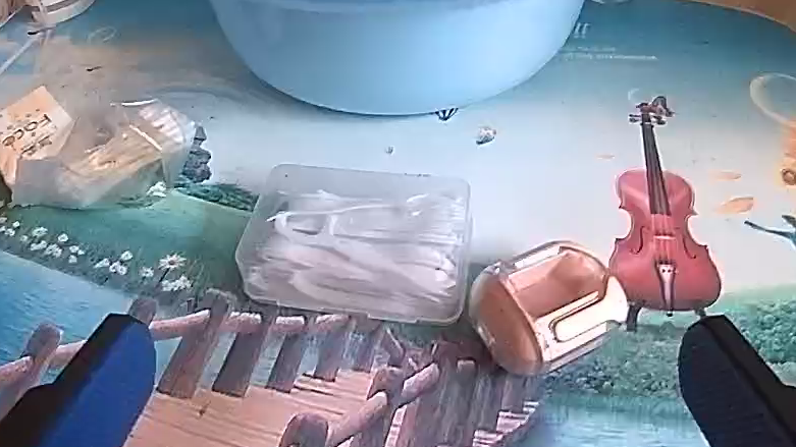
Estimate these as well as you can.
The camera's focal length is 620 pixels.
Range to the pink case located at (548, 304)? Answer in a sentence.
From the lens, the pink case located at (548, 304) is about 0.192 m away.
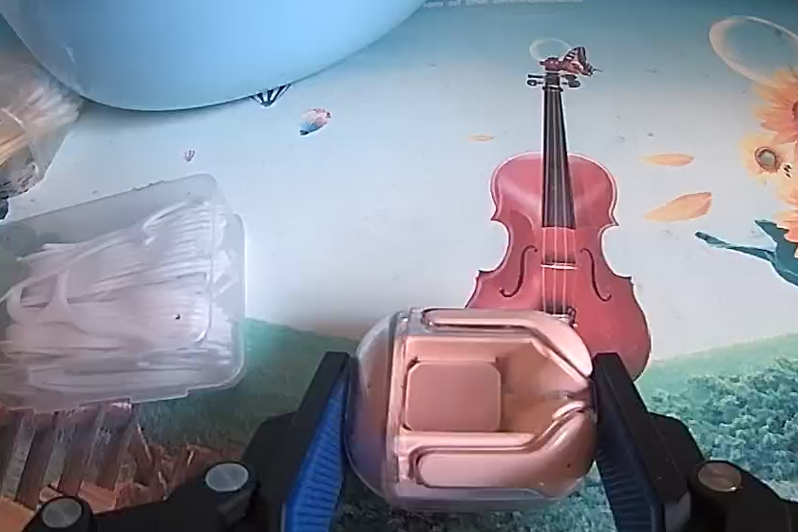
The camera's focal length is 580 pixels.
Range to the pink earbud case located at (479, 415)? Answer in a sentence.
From the lens, the pink earbud case located at (479, 415) is about 0.103 m away.
